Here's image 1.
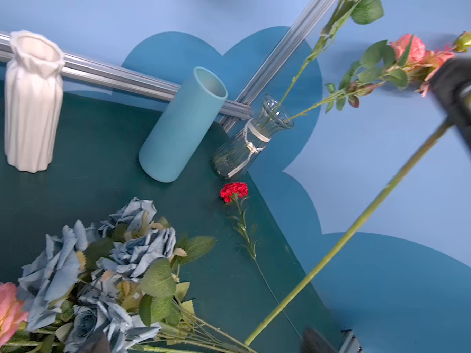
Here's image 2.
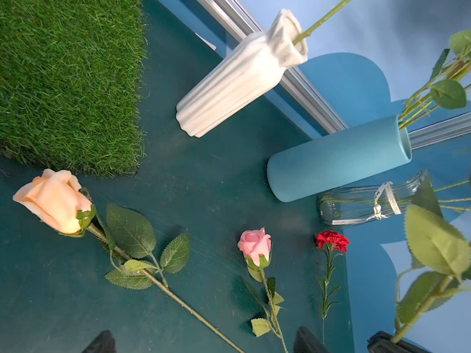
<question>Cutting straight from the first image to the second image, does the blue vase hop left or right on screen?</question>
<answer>right</answer>
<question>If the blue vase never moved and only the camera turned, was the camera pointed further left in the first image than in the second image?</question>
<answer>no</answer>
